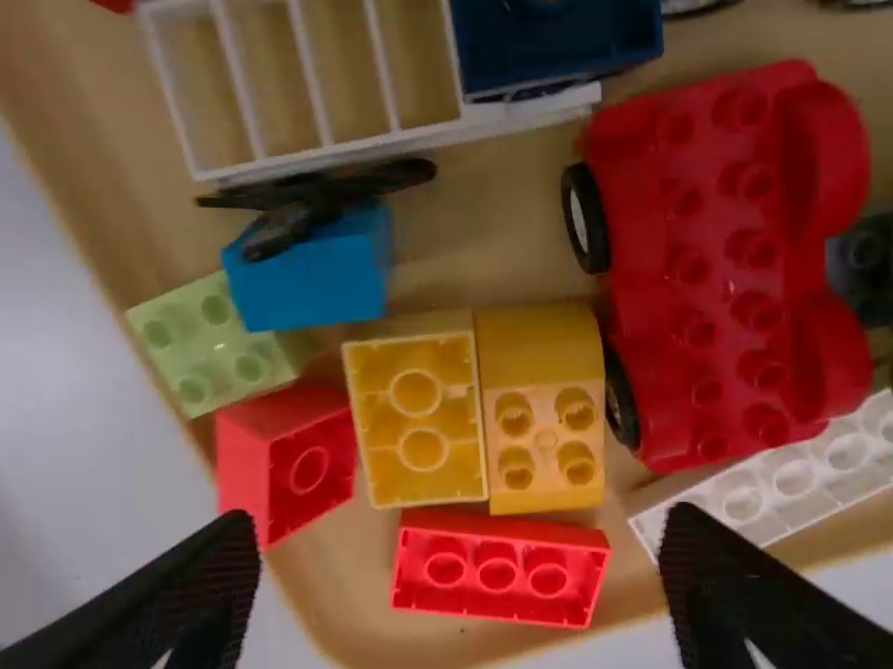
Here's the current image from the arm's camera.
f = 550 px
Along the tool axis, the red block at 501,572 sits beyond the tool tip by 2.0 inches.
In the wrist view, the vertical jog that puts the tool tip in line with the blue block at 310,279 is 1.3 inches up.
The lateral and vertical move bringing the gripper in line with the red block at 501,572 is 0.5 inches right and 2.7 inches down.
The blue block at 310,279 has a depth from the camera of 4.7 inches.
The lateral move that lines the hand up with the blue block at 310,279 is 1.3 inches left.
